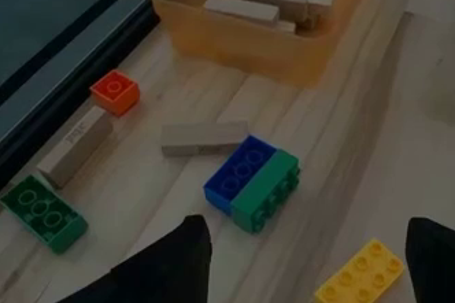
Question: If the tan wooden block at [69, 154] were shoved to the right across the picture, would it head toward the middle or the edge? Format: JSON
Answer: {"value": "the middle"}

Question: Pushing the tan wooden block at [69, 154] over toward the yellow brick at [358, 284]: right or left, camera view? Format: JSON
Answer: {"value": "right"}

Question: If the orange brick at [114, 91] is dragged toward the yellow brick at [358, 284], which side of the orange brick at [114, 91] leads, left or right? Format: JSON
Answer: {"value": "right"}

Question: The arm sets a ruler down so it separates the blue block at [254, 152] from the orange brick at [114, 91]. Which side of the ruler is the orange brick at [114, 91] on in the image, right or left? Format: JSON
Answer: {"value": "left"}

